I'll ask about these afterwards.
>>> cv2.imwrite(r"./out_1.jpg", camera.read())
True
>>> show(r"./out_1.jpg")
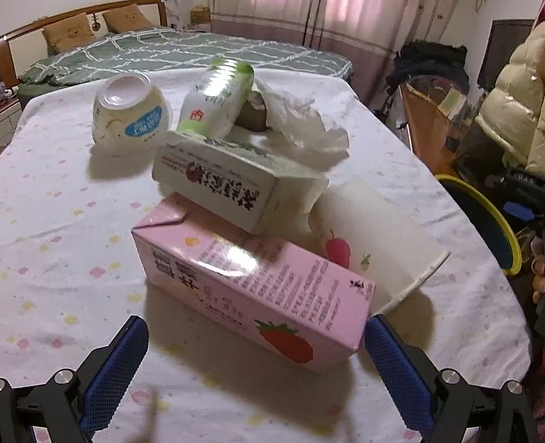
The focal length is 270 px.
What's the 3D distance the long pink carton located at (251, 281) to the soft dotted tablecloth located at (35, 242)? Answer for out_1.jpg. 186 mm
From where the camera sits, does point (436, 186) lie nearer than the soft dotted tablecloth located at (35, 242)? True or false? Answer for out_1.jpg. false
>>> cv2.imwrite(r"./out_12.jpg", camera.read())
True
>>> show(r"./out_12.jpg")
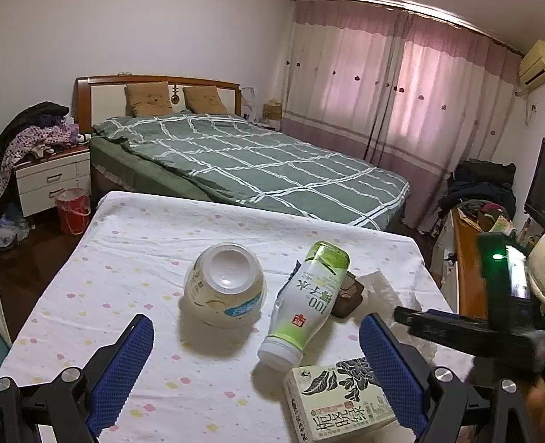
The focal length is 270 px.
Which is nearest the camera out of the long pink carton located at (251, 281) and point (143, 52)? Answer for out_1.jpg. the long pink carton located at (251, 281)
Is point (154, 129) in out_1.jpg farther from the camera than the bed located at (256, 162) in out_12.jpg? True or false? false
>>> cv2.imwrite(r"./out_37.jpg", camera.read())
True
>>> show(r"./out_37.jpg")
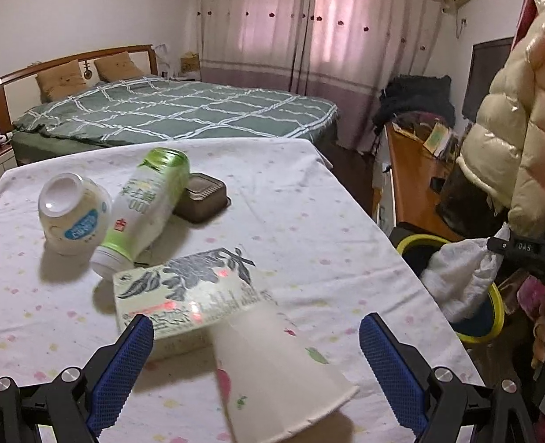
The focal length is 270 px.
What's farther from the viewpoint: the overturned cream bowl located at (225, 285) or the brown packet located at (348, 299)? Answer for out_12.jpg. the brown packet
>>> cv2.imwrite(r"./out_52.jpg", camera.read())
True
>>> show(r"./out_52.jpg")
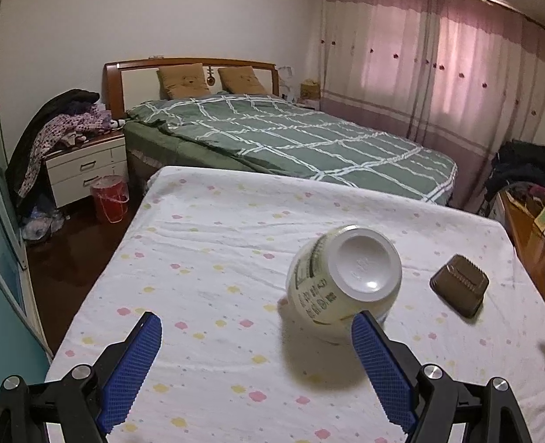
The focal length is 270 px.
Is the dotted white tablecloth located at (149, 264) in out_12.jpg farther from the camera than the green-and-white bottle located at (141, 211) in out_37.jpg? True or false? true
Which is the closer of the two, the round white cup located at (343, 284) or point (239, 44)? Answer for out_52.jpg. the round white cup located at (343, 284)
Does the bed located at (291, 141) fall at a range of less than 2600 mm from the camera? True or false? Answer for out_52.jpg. true
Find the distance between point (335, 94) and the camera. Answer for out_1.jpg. 455 mm
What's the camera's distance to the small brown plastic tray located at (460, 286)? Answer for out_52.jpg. 228 mm
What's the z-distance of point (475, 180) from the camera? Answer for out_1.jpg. 718 mm
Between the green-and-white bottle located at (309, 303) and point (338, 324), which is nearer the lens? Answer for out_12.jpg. the green-and-white bottle located at (309, 303)
